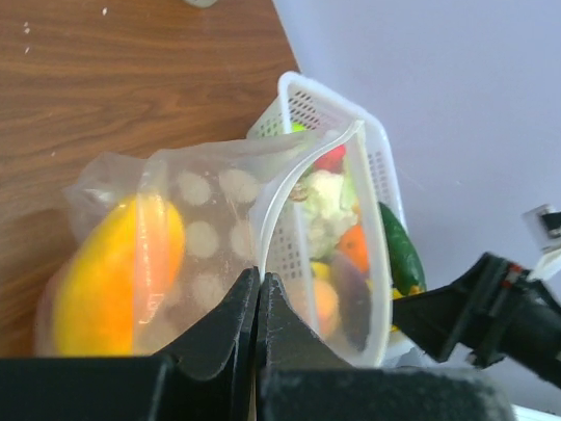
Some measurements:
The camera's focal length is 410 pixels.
The range from the camera to the spot at pixel (446, 117) is 0.646 metres.
The z-distance from the camera to the spot at pixel (136, 83) is 0.443 metres.
With the spot at pixel (267, 221) set to zero depth, the spot at pixel (246, 24) sits at 0.479 metres.
Relative to the camera, the spot at pixel (206, 75) sits at a depth of 0.530 metres.
The camera depth at the spot at pixel (141, 99) is 0.443 metres.
The segment joining the spot at pixel (446, 117) and the spot at pixel (246, 24) has a length of 0.348 metres.
